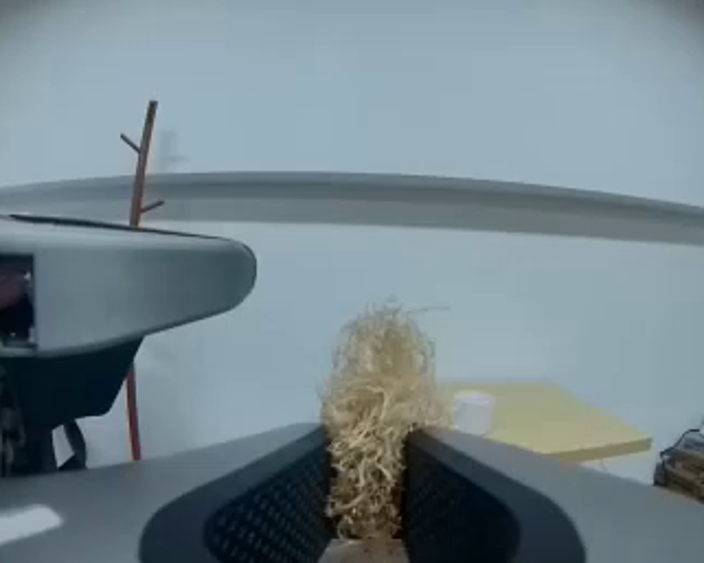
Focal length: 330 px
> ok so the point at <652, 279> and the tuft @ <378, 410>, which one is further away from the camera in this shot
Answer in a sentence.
Of the point at <652, 279> and the tuft @ <378, 410>, the one with the larger depth is the point at <652, 279>.
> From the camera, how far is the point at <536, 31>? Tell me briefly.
The depth of the point at <536, 31> is 1053 millimetres.
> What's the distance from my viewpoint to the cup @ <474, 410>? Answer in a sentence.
The range from the camera to the cup @ <474, 410> is 701 millimetres.
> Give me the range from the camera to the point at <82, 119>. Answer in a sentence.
Seen from the camera, the point at <82, 119> lies at a depth of 1103 millimetres.
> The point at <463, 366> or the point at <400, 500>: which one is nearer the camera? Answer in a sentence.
Out of the point at <463, 366> and the point at <400, 500>, closest to the camera is the point at <400, 500>.
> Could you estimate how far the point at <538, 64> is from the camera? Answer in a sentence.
In this image, the depth of the point at <538, 64> is roughly 1052 millimetres.
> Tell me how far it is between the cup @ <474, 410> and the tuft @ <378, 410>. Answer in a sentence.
The vector from the cup @ <474, 410> to the tuft @ <378, 410> has a length of 712 millimetres.
